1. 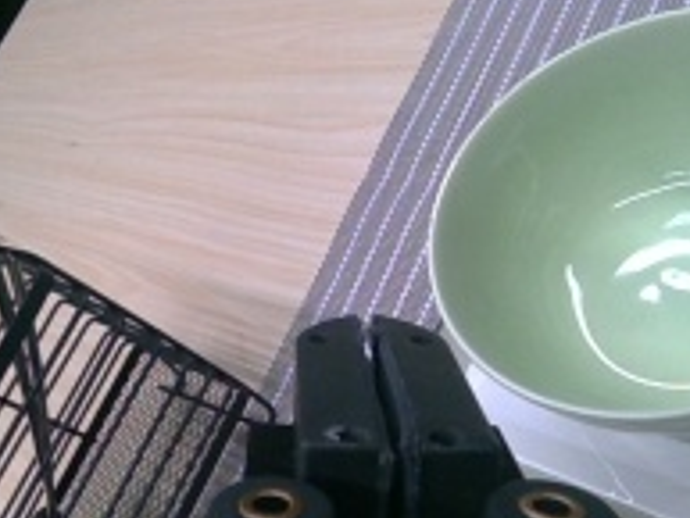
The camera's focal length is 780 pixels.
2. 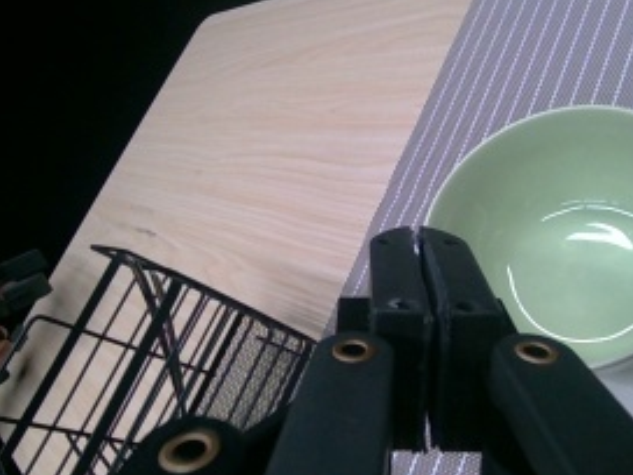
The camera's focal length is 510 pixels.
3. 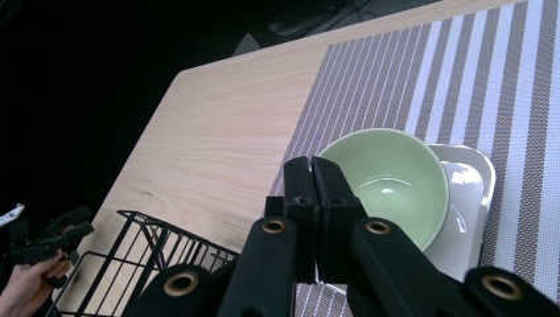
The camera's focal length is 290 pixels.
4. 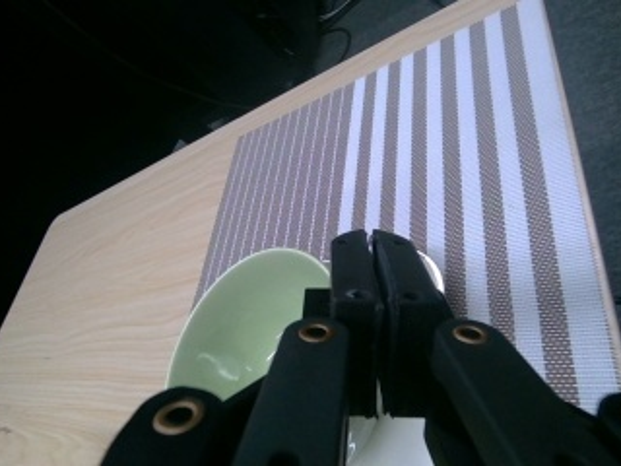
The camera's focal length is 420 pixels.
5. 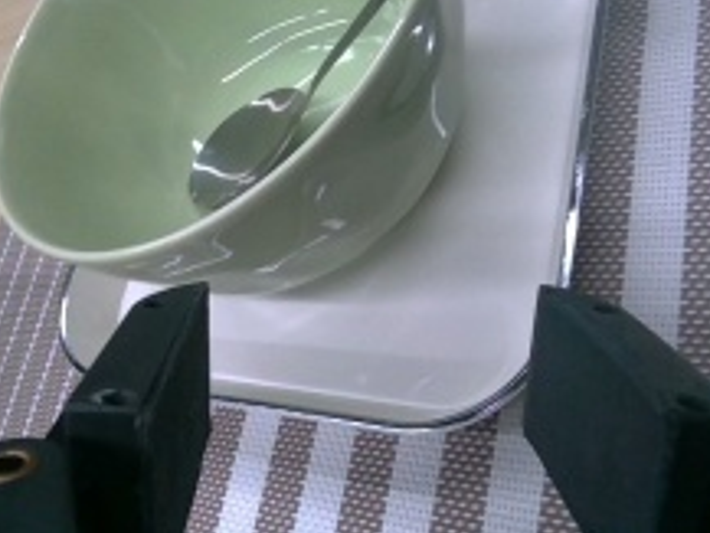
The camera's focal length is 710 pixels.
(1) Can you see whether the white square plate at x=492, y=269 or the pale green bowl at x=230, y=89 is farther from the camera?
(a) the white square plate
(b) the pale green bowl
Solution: (b)
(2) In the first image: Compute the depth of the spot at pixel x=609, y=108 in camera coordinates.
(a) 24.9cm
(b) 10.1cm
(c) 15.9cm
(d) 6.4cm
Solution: (a)
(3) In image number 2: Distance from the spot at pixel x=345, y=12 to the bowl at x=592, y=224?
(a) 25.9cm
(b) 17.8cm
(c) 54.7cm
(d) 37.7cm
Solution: (d)
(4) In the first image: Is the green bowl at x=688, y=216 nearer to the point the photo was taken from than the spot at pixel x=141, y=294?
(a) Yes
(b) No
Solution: (a)
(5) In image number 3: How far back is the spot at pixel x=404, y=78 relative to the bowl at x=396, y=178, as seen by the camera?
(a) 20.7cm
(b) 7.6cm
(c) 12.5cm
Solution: (b)
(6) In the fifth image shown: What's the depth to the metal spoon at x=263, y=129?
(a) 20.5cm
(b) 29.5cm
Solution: (a)
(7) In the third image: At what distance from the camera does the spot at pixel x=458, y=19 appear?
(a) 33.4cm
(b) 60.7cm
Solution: (a)
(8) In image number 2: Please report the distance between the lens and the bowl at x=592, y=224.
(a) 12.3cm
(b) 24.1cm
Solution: (b)
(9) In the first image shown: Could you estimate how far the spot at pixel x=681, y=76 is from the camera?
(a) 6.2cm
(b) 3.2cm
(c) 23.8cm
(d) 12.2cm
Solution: (c)
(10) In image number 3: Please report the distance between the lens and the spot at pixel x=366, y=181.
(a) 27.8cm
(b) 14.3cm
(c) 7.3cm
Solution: (a)
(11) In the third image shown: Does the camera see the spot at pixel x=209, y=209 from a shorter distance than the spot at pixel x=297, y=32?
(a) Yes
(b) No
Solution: (a)
